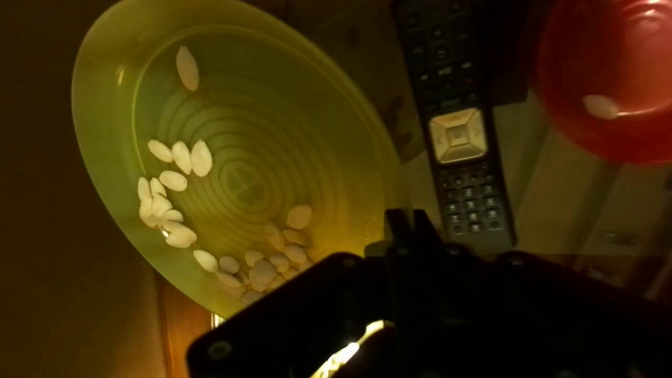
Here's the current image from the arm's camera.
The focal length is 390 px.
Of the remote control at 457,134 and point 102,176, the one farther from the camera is the remote control at 457,134.
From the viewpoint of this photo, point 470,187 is 27cm away.
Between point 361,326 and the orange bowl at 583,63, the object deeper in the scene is the orange bowl at 583,63.
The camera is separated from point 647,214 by 32cm.
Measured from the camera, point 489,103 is 25cm away.
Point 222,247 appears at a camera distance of 24cm.
